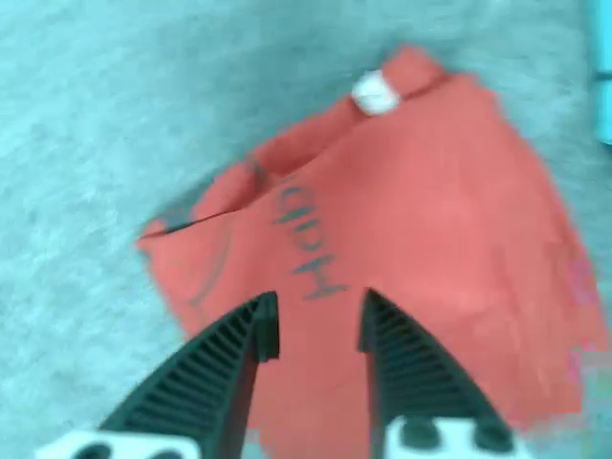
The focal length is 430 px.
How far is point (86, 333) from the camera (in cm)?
19.9
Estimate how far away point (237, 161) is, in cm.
17.8
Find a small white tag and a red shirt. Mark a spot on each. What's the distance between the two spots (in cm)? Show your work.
Small white tag: pixel (375, 93), depth ~ 16.3 cm
Red shirt: pixel (429, 219), depth ~ 17.5 cm
Offset in the image plane ~ 5.3 cm
Depth offset = 17.5 - 16.3 = 1.2 cm
Straight-line distance = sqrt(offset in the image plane**2 + depth offset**2) = sqrt(5.3**2 + 1.2**2) = 5.4 cm
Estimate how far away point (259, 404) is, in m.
0.203
